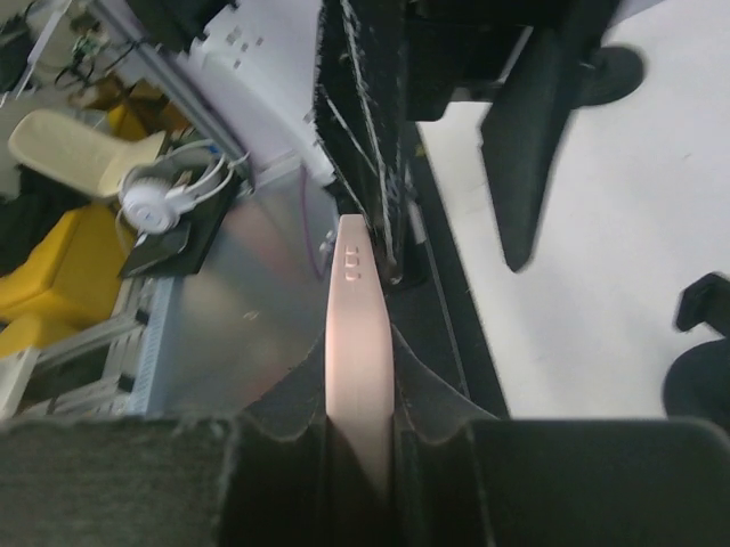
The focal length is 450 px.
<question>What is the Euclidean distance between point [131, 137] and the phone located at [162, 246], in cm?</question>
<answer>242.8 cm</answer>
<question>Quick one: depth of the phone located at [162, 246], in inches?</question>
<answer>32.6 in</answer>
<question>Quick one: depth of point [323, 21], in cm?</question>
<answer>15.7 cm</answer>
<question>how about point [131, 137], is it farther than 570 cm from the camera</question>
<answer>no</answer>
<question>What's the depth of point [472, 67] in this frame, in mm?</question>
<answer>192 mm</answer>
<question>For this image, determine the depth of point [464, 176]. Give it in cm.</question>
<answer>63.0 cm</answer>
